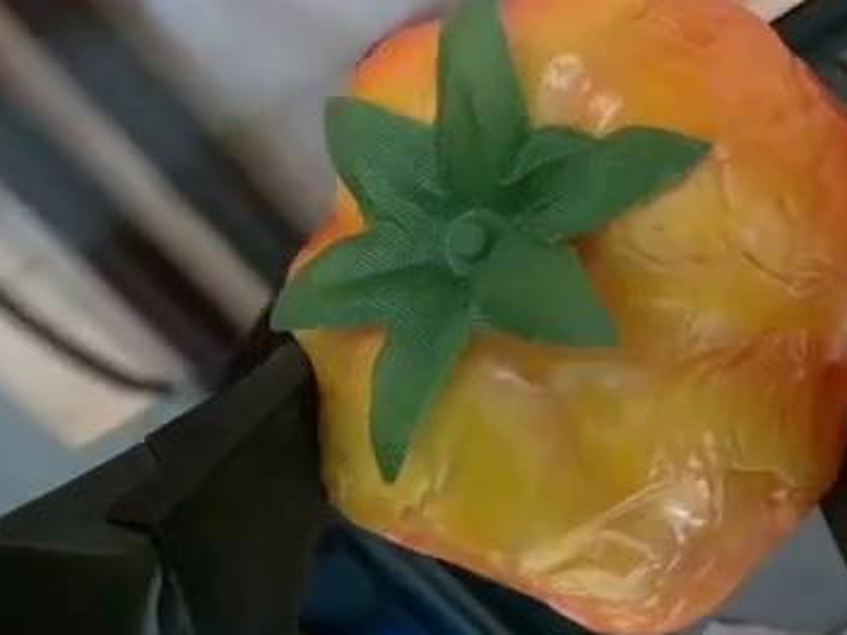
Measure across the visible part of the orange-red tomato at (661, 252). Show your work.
Actual size: about 6.8 cm
Edge pixels: (467, 567), (786, 51)
Size in the image = sqrt((786 - 467)^2 + (567 - 51)^2) = 607 px
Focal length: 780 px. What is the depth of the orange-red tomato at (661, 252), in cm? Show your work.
Depth = focal length * actual size / size in the image = 780 * 6.8 / 607 = 8.7 cm
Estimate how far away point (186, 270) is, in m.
0.323
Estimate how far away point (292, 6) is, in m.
0.268
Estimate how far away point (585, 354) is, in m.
0.081
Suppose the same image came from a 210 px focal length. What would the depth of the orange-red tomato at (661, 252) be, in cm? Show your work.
Depth = focal length * actual size / size in the image = 210 * 6.8 / 607 = 2.4 cm
